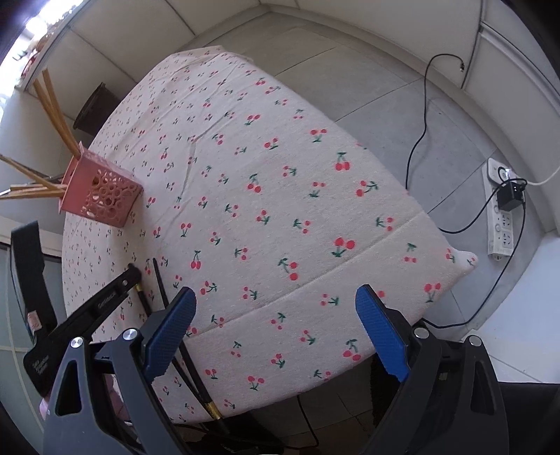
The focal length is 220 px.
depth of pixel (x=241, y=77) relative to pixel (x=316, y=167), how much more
Around 6.2 centimetres, I think.
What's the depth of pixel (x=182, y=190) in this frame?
The depth is 21.1 centimetres.
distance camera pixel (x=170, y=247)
Maybe 20.1 centimetres.
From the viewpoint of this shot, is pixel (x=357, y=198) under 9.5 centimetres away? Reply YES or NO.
NO
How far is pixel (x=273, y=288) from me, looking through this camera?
It's about 15.8 centimetres away.
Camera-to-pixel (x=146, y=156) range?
I'd estimate 25.6 centimetres.
